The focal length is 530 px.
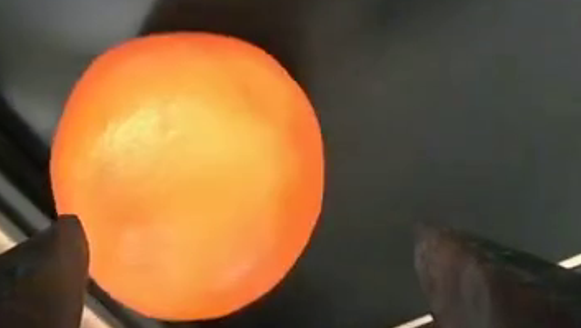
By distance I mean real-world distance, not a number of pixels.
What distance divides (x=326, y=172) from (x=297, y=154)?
0.061m

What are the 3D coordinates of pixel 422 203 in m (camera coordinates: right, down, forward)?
(0.044, 0.013, 0.194)

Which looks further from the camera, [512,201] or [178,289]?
[512,201]

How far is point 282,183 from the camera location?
0.124 meters

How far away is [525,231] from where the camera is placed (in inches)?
7.88

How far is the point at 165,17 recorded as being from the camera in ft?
0.513

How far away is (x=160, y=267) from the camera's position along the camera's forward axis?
0.120 metres

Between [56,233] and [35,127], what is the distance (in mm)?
102

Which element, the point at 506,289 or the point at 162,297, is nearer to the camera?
the point at 506,289

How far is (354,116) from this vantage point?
0.175 meters

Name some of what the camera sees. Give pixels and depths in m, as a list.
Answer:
- orange tomato (190, 175): 0.115 m

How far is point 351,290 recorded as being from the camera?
217 mm

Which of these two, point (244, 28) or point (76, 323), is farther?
point (244, 28)

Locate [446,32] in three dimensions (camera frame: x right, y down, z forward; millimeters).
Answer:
(44, -38, 160)

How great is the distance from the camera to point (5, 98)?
170mm

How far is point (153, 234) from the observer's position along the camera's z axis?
0.382 feet

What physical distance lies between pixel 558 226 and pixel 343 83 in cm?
9.3

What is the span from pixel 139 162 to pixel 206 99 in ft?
0.066
